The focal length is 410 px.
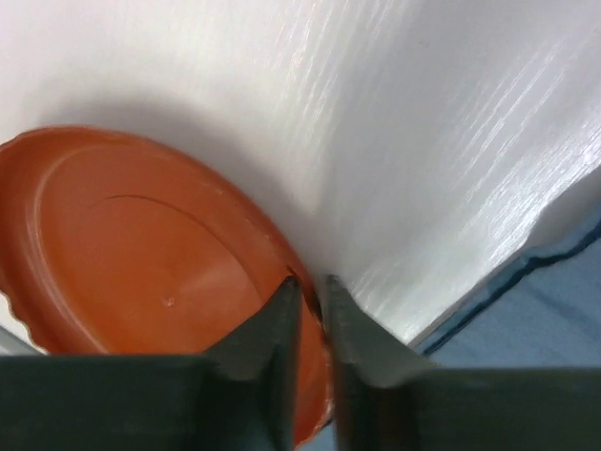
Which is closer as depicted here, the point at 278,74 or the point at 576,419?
the point at 576,419

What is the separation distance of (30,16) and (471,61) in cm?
14.6

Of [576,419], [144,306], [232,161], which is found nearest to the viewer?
[576,419]

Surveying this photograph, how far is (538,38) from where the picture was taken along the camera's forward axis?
9.2 centimetres

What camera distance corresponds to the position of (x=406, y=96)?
10.9 cm

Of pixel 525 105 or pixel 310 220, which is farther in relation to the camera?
pixel 310 220

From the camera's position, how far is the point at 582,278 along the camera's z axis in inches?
4.38

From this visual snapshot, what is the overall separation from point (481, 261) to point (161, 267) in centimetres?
12.2

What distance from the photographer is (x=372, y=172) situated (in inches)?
4.84

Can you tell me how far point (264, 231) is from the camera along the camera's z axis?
0.464ft

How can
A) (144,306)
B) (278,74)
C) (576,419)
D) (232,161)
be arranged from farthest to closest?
(144,306) > (232,161) > (278,74) > (576,419)

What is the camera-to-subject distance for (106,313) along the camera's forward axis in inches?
7.85

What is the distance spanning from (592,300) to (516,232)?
2.9cm

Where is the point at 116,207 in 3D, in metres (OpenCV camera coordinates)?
(-0.072, -0.007, 0.162)

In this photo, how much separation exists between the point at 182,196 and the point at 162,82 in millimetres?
38

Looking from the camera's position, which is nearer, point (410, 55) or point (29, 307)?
point (410, 55)

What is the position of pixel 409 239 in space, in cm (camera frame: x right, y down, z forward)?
(3.4, 0.4, 12.8)

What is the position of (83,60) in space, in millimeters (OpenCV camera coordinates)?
(-76, -58, 145)

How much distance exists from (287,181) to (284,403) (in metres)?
0.073

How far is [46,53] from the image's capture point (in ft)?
0.492

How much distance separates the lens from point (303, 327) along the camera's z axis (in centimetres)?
15.5

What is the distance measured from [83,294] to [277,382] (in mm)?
160

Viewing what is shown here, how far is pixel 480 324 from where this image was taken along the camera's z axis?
130mm
